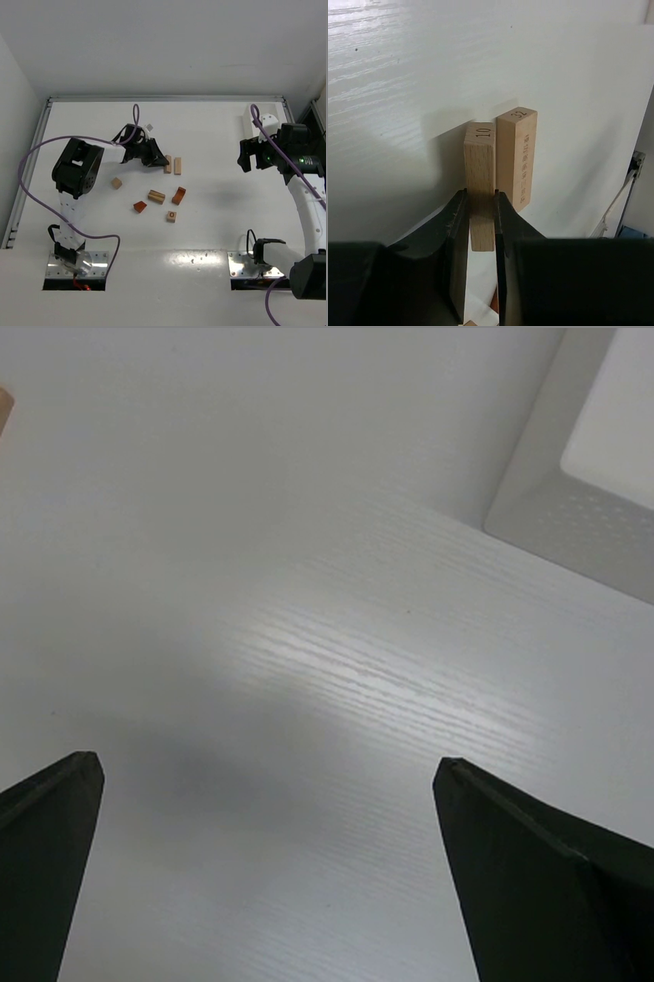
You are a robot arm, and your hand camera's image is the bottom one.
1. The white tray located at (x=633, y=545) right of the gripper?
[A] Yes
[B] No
A
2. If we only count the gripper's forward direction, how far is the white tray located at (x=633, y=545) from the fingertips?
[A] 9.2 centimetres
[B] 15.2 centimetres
B
